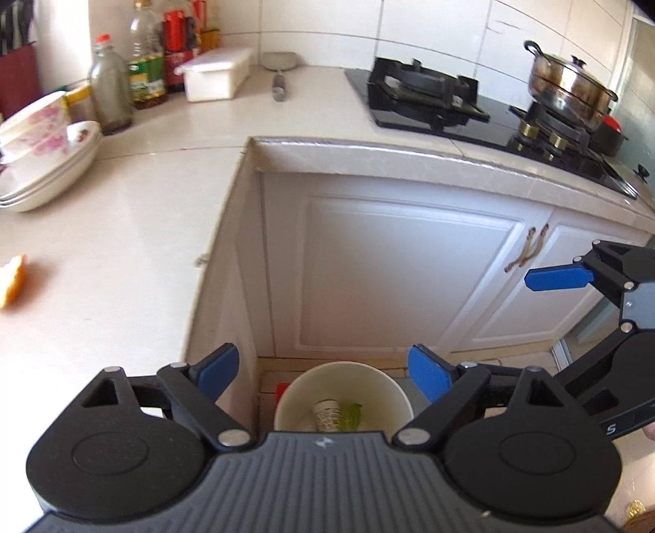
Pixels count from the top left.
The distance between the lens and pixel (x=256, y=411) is 83.8 cm.
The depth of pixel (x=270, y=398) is 90.4 cm.
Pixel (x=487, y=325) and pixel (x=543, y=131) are 60.5 cm apart.
